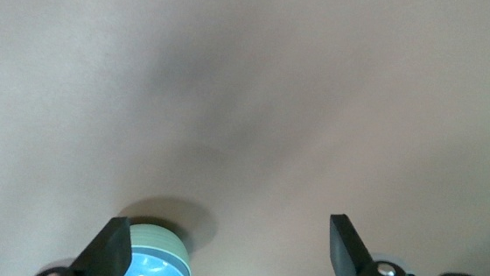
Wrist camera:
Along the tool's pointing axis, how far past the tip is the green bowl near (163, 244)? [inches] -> 9.8 in from the fingertips.
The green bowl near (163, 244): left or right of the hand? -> Left, I think.
